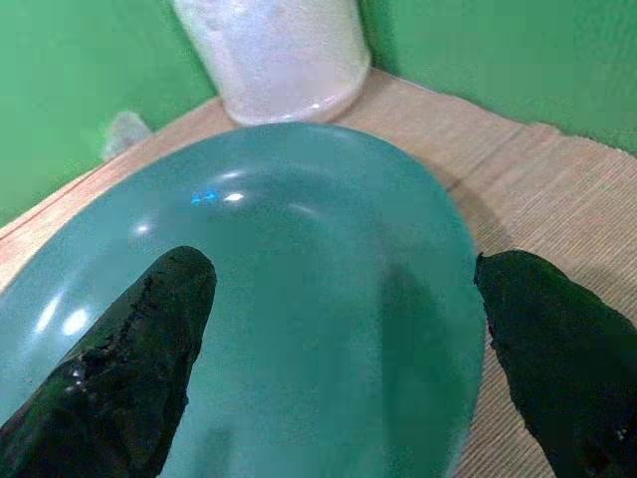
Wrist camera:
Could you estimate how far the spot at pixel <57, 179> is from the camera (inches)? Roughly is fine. ~12 inches
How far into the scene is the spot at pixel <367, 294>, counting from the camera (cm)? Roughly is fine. ~16 centimetres
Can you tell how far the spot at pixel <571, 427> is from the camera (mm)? ~66 millimetres
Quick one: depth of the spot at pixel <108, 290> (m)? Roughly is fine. ~0.22 metres
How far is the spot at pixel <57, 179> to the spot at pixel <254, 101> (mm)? ~177 millimetres
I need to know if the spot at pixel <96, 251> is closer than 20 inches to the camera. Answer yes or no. yes
